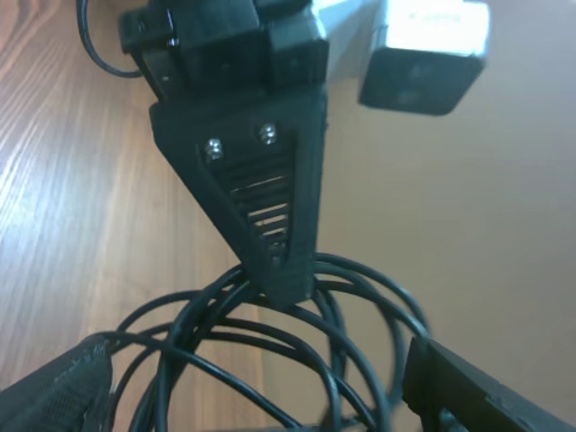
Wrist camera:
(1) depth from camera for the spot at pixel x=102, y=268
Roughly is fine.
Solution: Roughly 54 centimetres from the viewpoint.
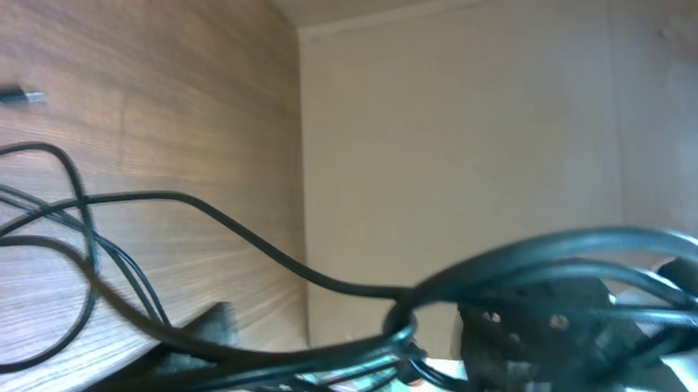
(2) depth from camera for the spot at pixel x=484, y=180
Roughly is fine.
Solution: Roughly 73 centimetres from the viewpoint.
